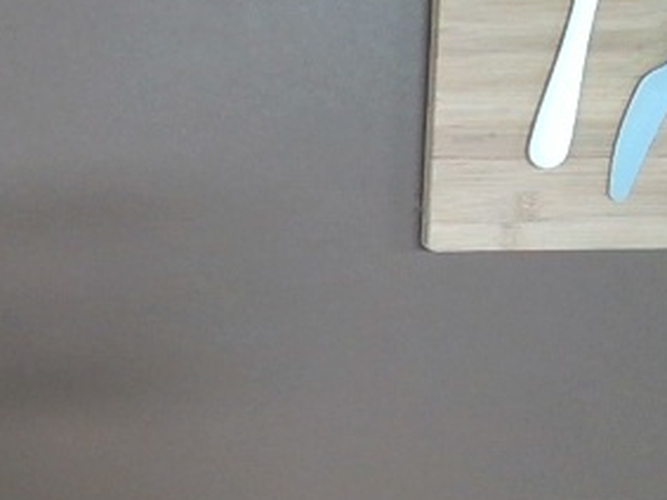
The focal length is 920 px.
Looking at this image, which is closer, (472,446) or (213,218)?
(213,218)

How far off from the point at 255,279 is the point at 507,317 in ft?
0.52

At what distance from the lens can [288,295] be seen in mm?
564

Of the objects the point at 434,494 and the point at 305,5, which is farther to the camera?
the point at 434,494

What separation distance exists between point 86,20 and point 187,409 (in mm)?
242

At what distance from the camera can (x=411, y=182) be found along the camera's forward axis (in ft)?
1.85

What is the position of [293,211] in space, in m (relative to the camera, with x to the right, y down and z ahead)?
(-0.025, -0.023, 0.556)

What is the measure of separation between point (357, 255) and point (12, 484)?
10.40 inches

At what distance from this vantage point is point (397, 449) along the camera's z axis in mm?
591

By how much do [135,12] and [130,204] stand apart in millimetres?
109

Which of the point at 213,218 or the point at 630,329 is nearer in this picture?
the point at 213,218

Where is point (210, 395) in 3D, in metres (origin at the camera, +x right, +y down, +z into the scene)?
(-0.077, 0.091, 0.567)

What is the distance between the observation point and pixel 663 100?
0.57 metres

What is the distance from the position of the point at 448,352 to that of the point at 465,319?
23mm

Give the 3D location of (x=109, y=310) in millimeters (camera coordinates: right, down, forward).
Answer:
(-138, 37, 549)

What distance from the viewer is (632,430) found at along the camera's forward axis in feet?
2.01

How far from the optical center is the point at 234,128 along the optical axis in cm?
54.3

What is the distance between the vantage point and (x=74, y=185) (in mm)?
534

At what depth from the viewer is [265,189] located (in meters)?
0.55

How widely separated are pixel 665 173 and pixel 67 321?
0.36m

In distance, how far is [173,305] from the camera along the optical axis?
0.56m
